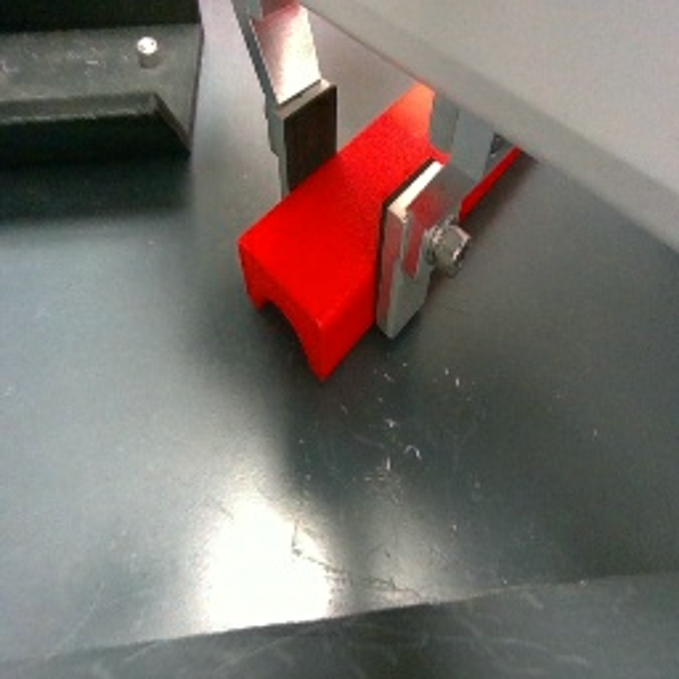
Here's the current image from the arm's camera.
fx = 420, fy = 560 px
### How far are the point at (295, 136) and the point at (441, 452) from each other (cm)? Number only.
9.4

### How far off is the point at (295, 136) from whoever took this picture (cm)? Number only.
14.5

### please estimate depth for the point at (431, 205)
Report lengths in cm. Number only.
11.7

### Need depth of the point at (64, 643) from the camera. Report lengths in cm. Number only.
10.4

